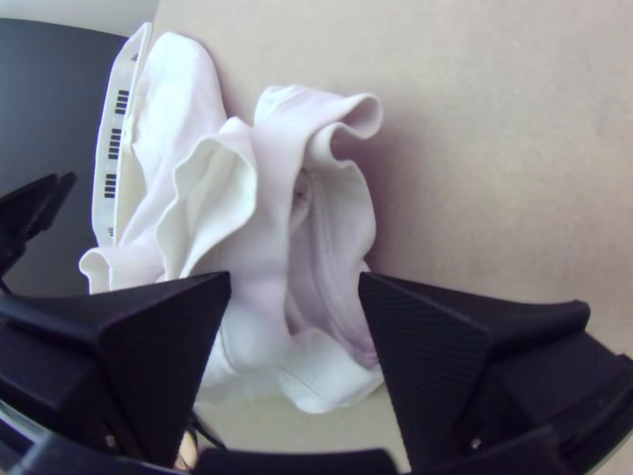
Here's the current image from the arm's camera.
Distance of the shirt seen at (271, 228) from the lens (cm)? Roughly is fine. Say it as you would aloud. Eleven centimetres
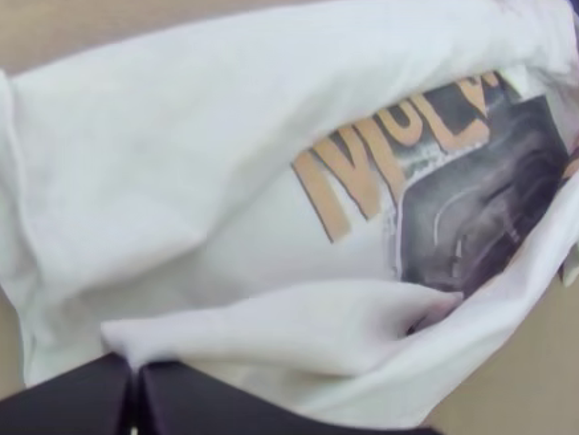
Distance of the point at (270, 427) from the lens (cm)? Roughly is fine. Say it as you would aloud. Six centimetres
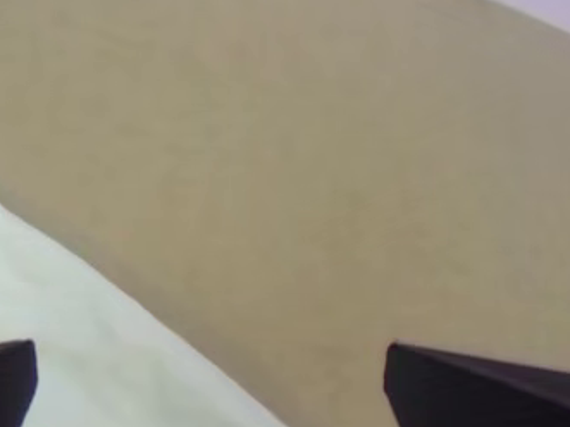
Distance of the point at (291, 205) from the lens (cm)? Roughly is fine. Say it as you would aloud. Thirty-one centimetres
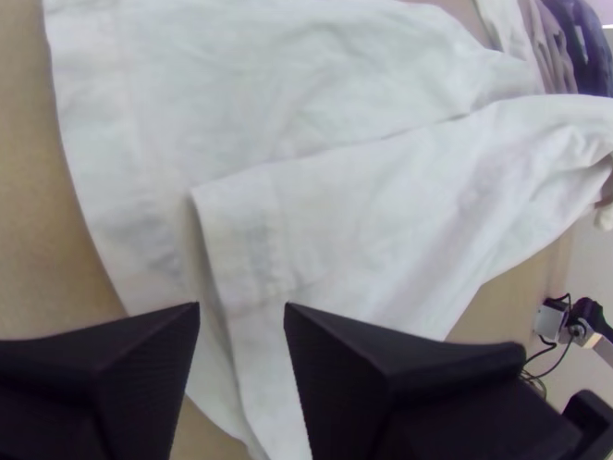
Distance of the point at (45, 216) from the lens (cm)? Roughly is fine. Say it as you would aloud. Ten centimetres
